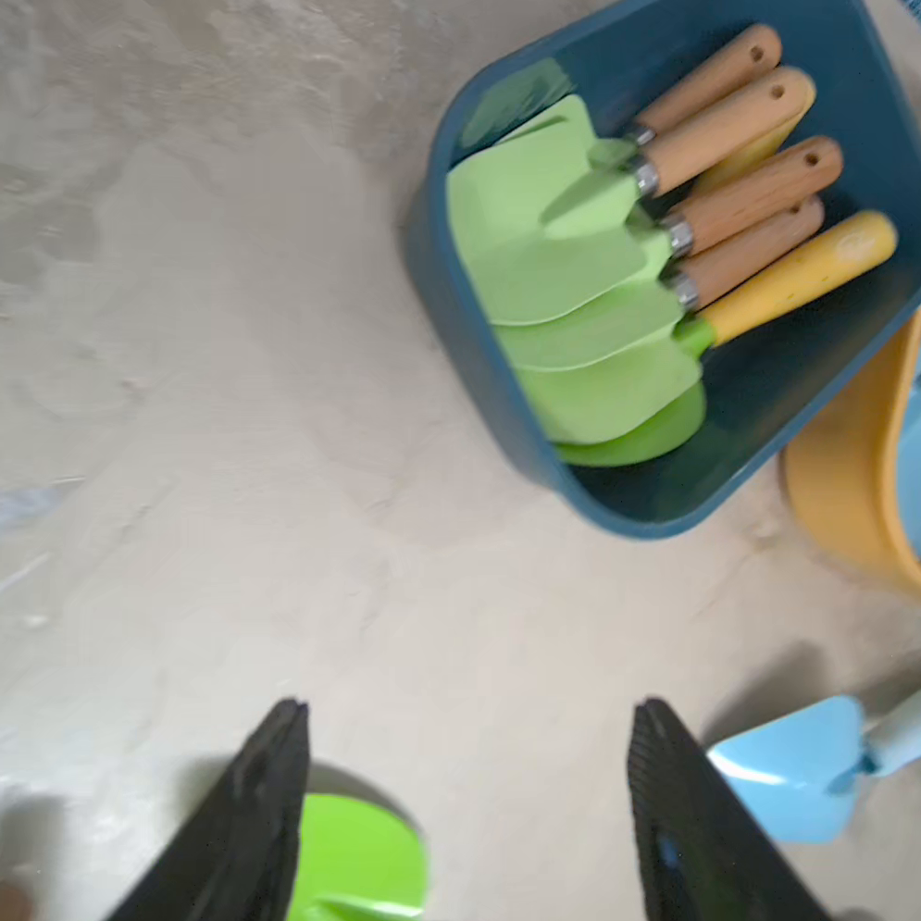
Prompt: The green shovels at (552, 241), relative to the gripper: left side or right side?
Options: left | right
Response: right

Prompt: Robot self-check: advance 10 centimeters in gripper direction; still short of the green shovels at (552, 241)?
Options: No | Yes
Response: Yes

